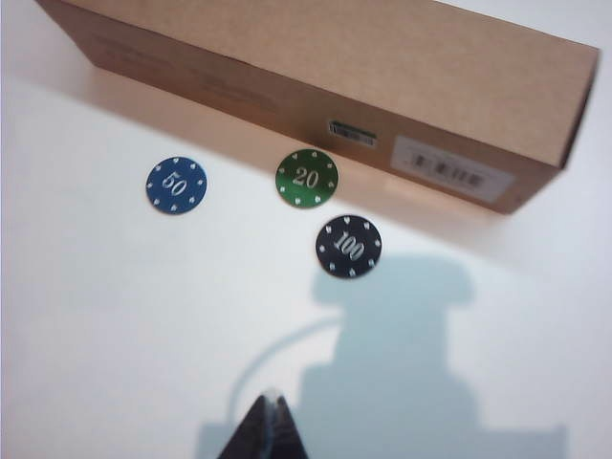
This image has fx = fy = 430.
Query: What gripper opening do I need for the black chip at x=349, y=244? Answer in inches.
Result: 1.5
